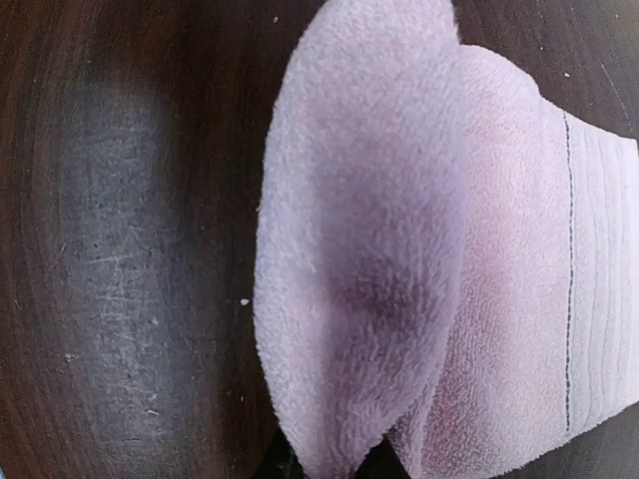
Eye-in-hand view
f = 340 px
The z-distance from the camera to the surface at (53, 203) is 86 mm.
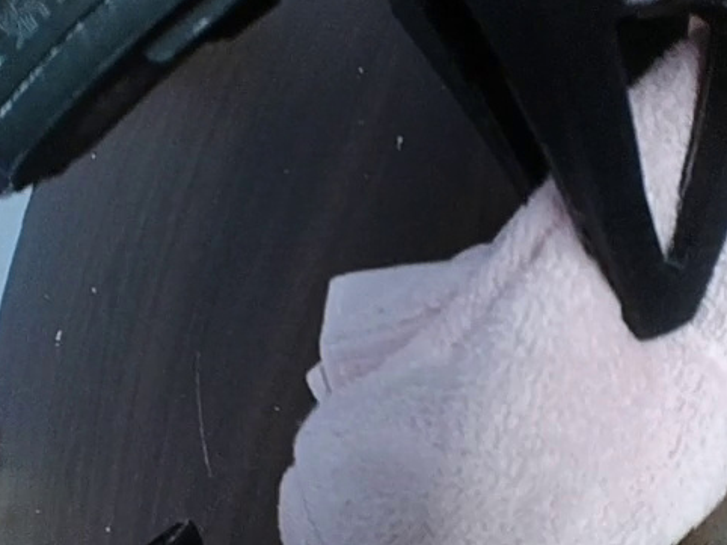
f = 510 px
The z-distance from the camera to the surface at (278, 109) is 235 mm.
